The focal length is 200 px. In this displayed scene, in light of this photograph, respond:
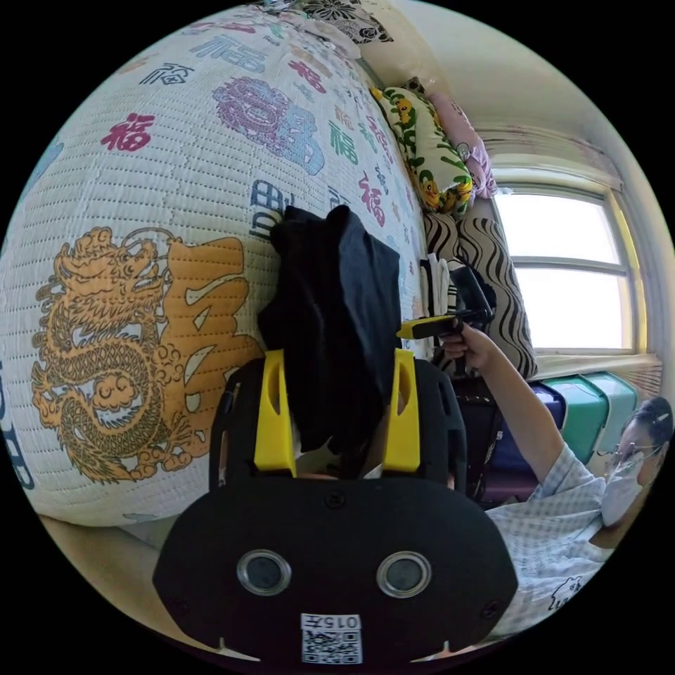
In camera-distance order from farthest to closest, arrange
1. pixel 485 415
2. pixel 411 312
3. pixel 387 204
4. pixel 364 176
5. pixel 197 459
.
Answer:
pixel 485 415
pixel 411 312
pixel 387 204
pixel 364 176
pixel 197 459

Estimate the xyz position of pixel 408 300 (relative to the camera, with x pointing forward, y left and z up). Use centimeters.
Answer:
(57.4, -21.2, 13.5)

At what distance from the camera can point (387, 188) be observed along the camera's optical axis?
1.541 feet

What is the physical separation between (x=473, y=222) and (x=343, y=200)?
1309 millimetres

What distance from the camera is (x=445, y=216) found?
3.523 ft

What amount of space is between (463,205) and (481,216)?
197 mm

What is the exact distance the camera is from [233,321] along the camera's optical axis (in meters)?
0.15

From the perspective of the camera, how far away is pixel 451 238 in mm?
1049

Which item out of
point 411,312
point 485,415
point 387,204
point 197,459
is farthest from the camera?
point 485,415

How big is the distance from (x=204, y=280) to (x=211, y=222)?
0.174ft

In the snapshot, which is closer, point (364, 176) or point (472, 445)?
point (364, 176)

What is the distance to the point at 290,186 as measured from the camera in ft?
0.62

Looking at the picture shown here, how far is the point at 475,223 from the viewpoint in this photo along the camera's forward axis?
1001 millimetres

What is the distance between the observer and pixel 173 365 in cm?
11.1

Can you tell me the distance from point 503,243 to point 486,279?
13.97 inches

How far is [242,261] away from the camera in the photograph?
0.505 feet

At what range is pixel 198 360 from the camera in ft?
0.42

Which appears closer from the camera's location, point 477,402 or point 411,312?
point 411,312

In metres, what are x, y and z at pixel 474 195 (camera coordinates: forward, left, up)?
(0.937, -0.940, 1.045)

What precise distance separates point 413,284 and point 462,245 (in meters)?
0.80

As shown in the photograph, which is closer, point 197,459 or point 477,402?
point 197,459

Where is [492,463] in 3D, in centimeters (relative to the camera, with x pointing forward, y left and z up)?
(71.7, -78.8, -61.3)

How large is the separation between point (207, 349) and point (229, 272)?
0.07 metres
